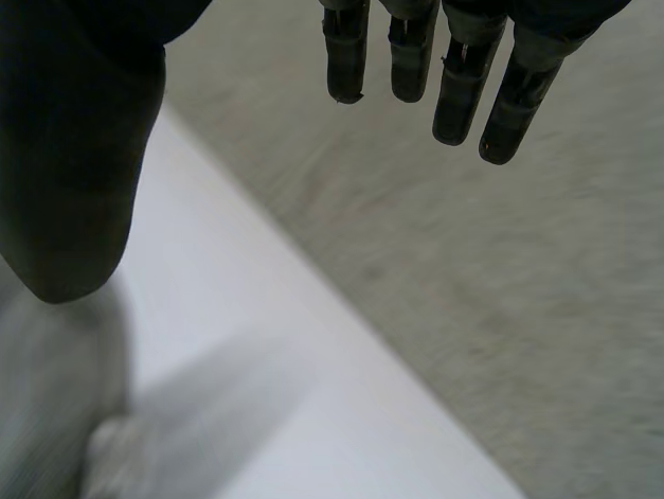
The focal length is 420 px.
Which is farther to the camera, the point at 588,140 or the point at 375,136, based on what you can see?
the point at 375,136

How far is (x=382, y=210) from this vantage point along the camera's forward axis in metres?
0.68

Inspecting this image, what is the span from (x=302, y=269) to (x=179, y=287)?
0.26 m

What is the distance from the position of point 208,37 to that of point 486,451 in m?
0.86

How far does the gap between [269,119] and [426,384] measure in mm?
526

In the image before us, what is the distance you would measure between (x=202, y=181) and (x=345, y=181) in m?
0.24

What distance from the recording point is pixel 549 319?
615mm

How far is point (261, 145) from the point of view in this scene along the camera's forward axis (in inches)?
29.27

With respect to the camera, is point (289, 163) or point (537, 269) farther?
point (289, 163)

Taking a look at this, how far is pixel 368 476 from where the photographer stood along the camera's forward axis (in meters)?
0.43

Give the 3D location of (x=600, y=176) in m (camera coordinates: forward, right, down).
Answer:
(0.566, 0.367, -0.100)

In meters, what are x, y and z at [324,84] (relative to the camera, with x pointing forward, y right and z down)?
(0.688, -0.012, -0.274)

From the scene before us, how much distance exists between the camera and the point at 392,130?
25.94 inches

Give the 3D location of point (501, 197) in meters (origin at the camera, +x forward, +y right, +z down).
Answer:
(0.615, 0.250, -0.077)

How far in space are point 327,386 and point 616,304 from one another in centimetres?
41.9

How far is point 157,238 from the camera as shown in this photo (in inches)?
20.18

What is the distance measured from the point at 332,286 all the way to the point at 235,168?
11.06 inches

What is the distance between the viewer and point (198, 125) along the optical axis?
0.78m

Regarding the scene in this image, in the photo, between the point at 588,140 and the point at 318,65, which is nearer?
the point at 588,140

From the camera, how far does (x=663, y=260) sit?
556 mm

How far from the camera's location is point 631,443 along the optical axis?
598 mm
